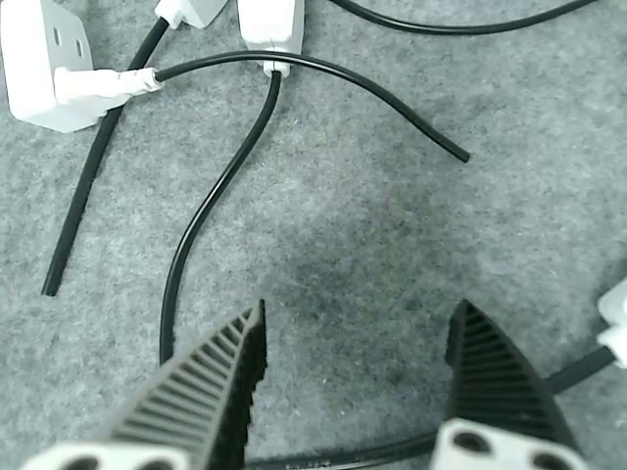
the socket near x=39, y=59 depth value (meters) ... 0.168
farther target (point x=405, y=421, point x=284, y=80) ... point x=284, y=80
point x=424, y=168 observed depth (meters) ... 0.170
depth reading for point x=561, y=21 (meters) ... 0.176
point x=36, y=276 depth (meters) ... 0.184
sensor-to-point x=343, y=218 distance (meters) ... 0.170
